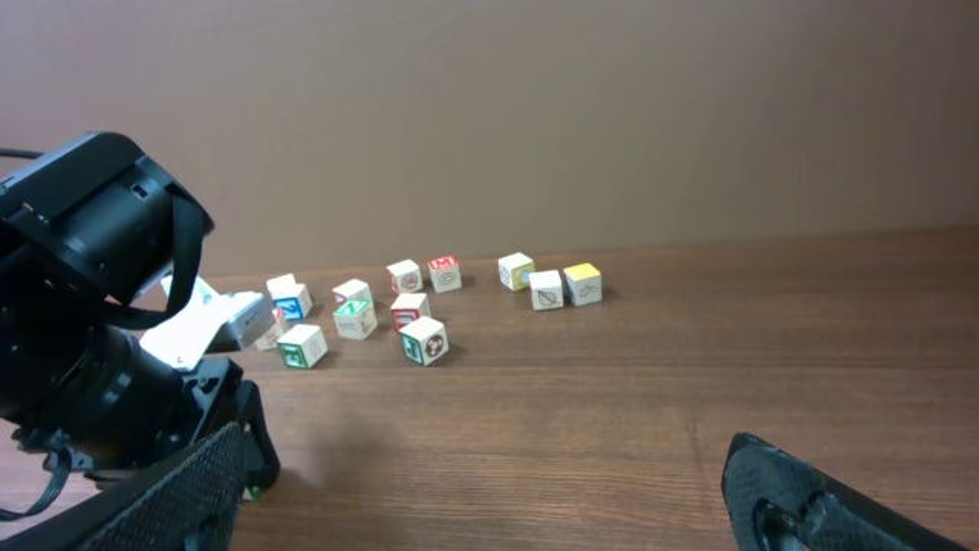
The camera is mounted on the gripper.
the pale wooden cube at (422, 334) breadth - 41 mm
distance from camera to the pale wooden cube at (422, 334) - 442 mm
